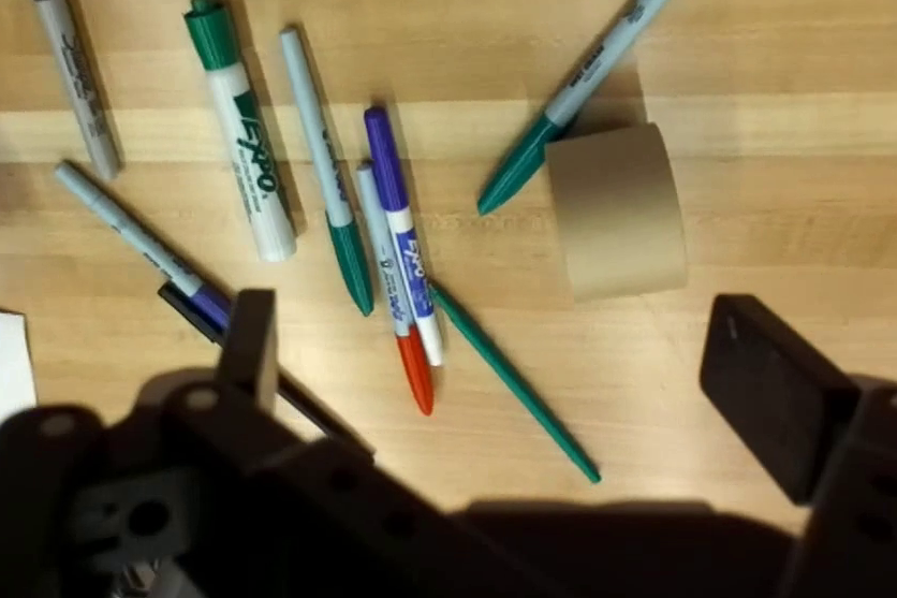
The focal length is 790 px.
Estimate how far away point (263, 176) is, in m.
0.35
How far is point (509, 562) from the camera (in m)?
0.07
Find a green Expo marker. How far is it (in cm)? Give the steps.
Location: (343, 232)
Edge pixels: (283, 30), (368, 315)
Size in the image = √((368 − 283)² + (315 − 30)²) = 297 px
Real size ≈ 14.0 cm
Depth = focal length × real size / size in the image = 790 × 14.0 / 297 = 37.2 cm
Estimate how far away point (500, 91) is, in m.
0.33
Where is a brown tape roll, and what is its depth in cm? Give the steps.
Location: (615, 200)
Edge pixels: (602, 133), (633, 295)
Size in the image = √((633 − 602)² + (295 − 133)²) = 165 px
Real size ≈ 6.1 cm
Depth = focal length × real size / size in the image = 790 × 6.1 / 165 = 29.2 cm
